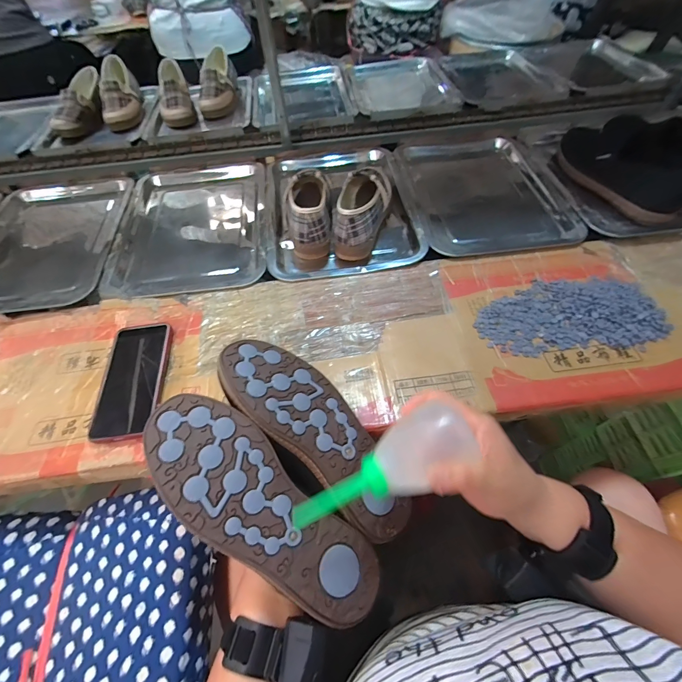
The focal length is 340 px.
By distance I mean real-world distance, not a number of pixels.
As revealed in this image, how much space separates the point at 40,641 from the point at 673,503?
89.4cm

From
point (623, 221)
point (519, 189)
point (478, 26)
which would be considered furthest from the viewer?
point (478, 26)

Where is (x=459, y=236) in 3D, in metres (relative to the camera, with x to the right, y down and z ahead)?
(0.213, -0.188, 0.604)

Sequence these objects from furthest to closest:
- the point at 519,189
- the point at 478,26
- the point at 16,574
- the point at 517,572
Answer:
1. the point at 478,26
2. the point at 519,189
3. the point at 16,574
4. the point at 517,572

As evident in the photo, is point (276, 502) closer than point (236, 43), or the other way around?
point (276, 502)

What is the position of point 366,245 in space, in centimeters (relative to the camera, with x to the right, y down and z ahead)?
(4.1, -15.4, 54.3)

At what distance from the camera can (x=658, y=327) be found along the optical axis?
47.1 centimetres

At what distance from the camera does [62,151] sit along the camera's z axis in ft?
2.80

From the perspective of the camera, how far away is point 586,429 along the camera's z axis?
0.78m

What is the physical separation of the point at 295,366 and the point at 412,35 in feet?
5.80

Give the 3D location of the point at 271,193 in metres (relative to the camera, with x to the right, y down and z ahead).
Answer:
(-0.136, -0.290, 0.661)

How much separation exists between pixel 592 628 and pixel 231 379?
1.160 ft

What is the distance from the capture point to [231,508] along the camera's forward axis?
0.976 feet

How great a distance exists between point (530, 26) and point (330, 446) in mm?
1721

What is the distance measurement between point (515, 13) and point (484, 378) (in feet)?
5.28

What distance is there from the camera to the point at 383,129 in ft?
2.82

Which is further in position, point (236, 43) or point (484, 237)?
point (236, 43)

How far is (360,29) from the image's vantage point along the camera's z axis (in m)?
1.48

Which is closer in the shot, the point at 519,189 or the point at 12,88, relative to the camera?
the point at 519,189

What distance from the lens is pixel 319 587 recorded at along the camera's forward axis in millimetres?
291

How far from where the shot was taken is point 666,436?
22.94 inches

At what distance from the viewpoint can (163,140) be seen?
83.1cm

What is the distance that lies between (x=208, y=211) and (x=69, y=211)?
1.352 feet
